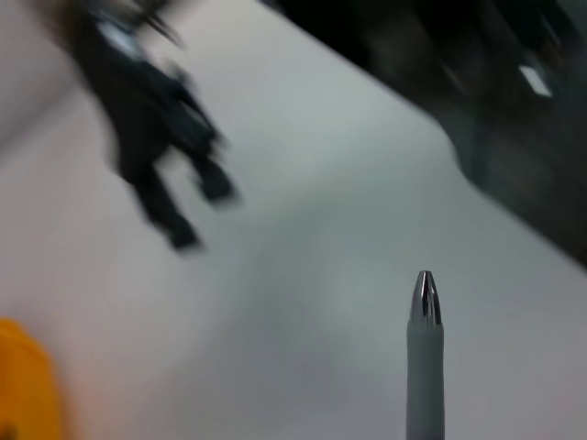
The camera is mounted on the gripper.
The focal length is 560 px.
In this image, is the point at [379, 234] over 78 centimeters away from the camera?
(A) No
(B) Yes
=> A
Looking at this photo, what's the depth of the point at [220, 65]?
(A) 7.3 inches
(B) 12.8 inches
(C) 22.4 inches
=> C
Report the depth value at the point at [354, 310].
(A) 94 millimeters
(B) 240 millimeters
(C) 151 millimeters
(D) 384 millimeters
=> D
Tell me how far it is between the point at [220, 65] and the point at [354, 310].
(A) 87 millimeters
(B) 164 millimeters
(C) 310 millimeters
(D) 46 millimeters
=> C
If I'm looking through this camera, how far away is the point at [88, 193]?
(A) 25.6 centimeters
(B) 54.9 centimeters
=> B
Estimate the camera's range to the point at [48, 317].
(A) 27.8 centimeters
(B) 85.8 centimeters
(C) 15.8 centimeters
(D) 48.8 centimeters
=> D
